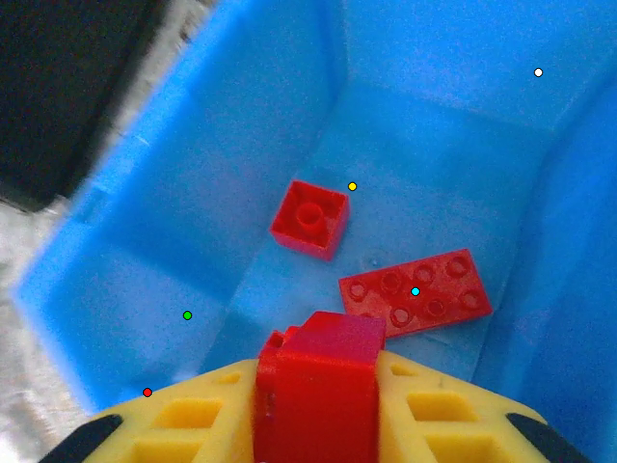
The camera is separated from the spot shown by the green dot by 16.8 cm.
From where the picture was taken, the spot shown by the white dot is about 16.9 cm away.
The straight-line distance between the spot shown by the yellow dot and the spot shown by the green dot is 11.4 cm.
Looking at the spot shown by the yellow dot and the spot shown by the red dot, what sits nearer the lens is the spot shown by the red dot.
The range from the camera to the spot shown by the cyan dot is 17.2 cm.
